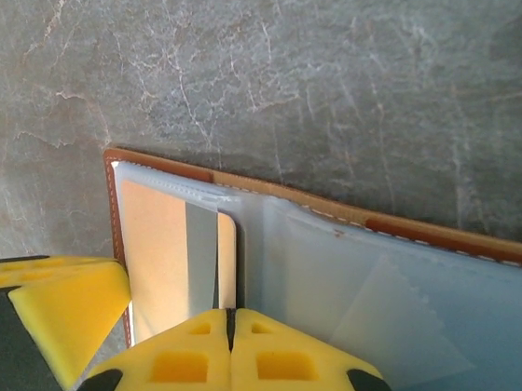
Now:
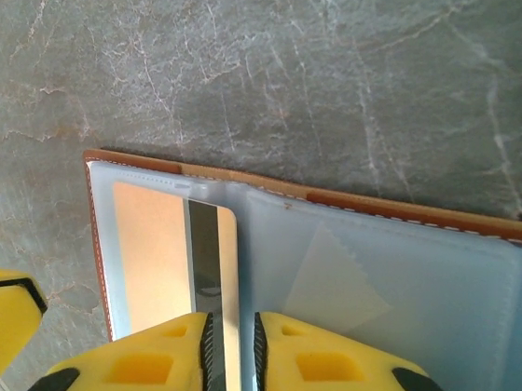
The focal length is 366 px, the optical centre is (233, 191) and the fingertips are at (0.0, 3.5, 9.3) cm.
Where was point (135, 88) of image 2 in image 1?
[167, 106]
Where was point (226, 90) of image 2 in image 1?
[278, 123]
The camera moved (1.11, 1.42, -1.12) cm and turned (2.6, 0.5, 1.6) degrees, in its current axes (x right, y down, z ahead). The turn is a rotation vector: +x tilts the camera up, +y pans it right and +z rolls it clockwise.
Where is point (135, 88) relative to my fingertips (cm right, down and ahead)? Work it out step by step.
Match in image 1: (167, 106)
Lens distortion: small
Without the rotation = (167, 106) rotated by (-2.6, -0.5, -1.6) degrees = (162, 125)
Parallax in y = 125 − 88 = 37 px
Pixels from centre = 125 − 191 = -66 px
Depth = (focal length × move down − pixels from centre × move ahead) / parallax = (366 × 1.42 − (-66) × (-1.12)) / 37 = (519.72 − 73.92) / 37 = 445.8 / 37 = 12.0 cm
Right of the camera = (x − centre x) × depth / focal length = (135 − 233) × 12.0 / 366 = -3.2 cm
Down from the camera = (y − centre y) × depth / focal length = (88 − 191) × 12.0 / 366 = -3.4 cm
From the fingertips = (right, down, depth) − fingertips = (-3.2, -3.4, 12.0) − (0.0, 3.5, 9.3) = (-3.2, -6.9, 2.7) cm
If I closed now, would that point be between the fingertips? no
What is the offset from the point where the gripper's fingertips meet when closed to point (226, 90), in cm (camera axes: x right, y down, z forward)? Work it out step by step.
Match in image 1: (278, 123)
Lens distortion: small
Without the rotation = (278, 123) rotated by (-2.6, -0.5, -1.6) degrees = (273, 139)
Parallax in y = 139 − 90 = 49 px
Pixels from centre = 139 − 191 = -52 px
Depth = (focal length × move down − pixels from centre × move ahead) / parallax = (366 × 1.42 − (-52) × (-1.12)) / 49 = (519.72 − 58.24) / 49 = 461.48 / 49 = 9.4 cm
Right of the camera = (x − centre x) × depth / focal length = (226 − 233) × 9.4 / 366 = -0.2 cm
Down from the camera = (y − centre y) × depth / focal length = (90 − 191) × 9.4 / 366 = -2.6 cm
From the fingertips = (right, down, depth) − fingertips = (-0.2, -2.6, 9.4) − (0.0, 3.5, 9.3) = (-0.2, -6.1, 0.1) cm
If I closed now, would that point be between the fingertips? no
